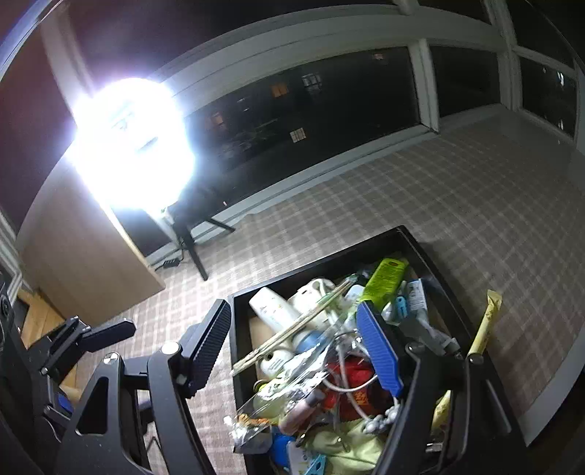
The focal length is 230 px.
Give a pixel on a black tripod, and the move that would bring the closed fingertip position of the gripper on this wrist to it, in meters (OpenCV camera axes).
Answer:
[190, 240], offset (-0.248, -0.041, 0.384)

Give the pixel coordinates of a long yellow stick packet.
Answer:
[484,323]

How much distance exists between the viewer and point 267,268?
19.09 inches

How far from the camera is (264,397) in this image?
0.231m

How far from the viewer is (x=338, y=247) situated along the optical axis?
0.452 meters

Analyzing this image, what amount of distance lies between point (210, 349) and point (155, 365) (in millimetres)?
26

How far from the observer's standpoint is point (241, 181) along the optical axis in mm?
601

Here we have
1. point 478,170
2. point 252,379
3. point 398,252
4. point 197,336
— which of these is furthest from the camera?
point 478,170

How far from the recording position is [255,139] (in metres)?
0.536

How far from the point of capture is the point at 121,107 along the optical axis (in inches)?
11.71

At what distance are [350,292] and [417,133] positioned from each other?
0.605 metres

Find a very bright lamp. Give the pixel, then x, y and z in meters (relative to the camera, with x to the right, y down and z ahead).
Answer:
(128, 143), at (-0.346, -0.212, 0.350)

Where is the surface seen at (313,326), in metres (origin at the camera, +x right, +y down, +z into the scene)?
(0.030, 0.116, 0.297)

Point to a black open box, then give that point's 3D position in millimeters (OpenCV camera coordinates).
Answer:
(314, 272), at (38, 50, 369)

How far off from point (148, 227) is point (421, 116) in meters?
0.944

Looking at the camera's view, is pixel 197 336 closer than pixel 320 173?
Yes

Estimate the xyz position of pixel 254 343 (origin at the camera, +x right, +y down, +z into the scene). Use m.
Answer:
(-0.064, 0.176, 0.362)

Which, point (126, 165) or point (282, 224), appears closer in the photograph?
point (126, 165)

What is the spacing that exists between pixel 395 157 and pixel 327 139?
216 millimetres

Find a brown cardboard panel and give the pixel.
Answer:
(80, 251)

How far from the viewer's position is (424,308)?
0.869 ft

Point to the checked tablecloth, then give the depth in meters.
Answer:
(456, 204), 0.404 meters

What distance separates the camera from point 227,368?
35.1 centimetres
